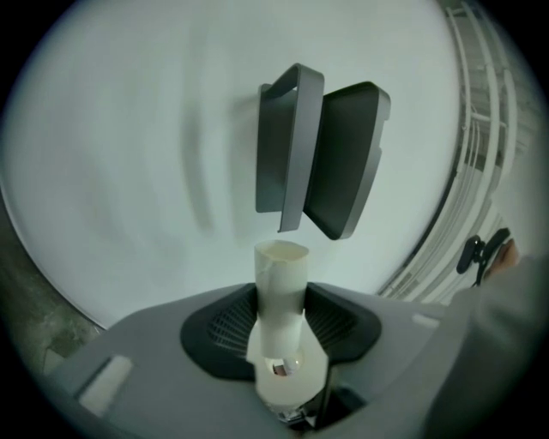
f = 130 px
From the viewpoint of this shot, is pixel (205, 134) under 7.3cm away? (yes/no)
No.
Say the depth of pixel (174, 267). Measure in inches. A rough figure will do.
7in.
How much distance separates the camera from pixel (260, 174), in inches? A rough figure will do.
6in.
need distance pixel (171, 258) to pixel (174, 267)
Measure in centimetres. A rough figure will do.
2cm.
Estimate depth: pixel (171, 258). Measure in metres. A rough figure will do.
0.18m.
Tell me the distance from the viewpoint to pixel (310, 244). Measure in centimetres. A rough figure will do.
23cm.
